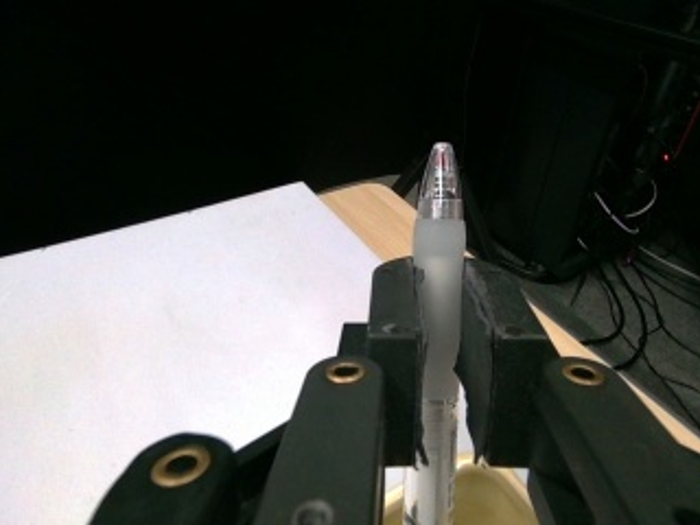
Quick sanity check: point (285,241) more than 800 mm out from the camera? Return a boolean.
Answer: false
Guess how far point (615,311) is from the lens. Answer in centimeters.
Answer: 144.5 cm
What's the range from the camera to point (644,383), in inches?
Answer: 48.5 in
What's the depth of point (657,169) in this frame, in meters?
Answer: 1.494 m
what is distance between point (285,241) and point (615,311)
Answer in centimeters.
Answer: 135.7 cm
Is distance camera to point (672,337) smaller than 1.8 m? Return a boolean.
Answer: true
